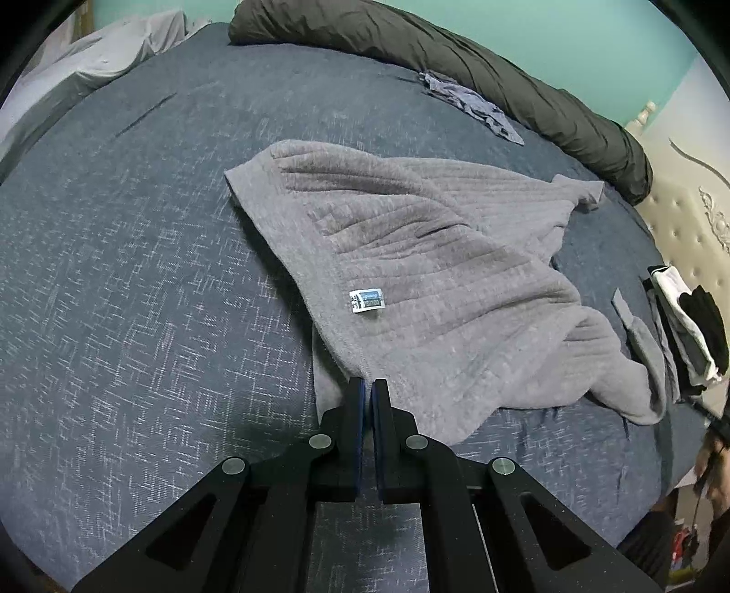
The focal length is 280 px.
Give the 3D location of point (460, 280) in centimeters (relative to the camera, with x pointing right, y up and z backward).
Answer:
(8.2, 2.8, -23.2)

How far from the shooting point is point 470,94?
0.580 m

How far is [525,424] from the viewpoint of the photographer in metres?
0.226

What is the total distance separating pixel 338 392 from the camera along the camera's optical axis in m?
0.185

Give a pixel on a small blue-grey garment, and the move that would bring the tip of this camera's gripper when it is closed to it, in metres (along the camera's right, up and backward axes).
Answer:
[470,103], offset (0.276, 0.587, -0.420)

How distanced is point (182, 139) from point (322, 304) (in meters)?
0.301

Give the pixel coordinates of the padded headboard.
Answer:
(688, 219)

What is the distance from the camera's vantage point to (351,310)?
0.643 ft

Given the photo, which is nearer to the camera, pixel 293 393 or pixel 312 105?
pixel 293 393

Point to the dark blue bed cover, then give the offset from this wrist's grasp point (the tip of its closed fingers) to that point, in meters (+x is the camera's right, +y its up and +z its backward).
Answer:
(136, 283), offset (-0.181, 0.058, -0.036)

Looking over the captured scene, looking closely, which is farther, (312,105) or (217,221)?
(312,105)

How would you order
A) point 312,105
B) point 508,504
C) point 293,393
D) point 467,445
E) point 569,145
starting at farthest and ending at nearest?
point 569,145 > point 312,105 > point 467,445 > point 293,393 > point 508,504

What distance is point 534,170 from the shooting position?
0.526 m

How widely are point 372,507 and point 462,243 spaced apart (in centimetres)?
22.3

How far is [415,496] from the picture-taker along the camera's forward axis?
0.208 ft

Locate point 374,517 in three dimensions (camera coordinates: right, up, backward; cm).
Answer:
(0.6, -14.1, -15.6)

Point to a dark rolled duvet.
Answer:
[479, 68]

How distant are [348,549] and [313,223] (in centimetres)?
24.3

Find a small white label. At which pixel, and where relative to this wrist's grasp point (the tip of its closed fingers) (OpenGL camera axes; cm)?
[366, 300], offset (0.1, 4.3, -7.1)

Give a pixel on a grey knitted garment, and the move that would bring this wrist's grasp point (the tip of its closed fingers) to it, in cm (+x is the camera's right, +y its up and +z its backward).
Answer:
(434, 255), offset (5.9, 8.4, -10.3)

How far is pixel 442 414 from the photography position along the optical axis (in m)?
0.188

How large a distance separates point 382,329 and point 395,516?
0.139 meters

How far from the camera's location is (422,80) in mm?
559
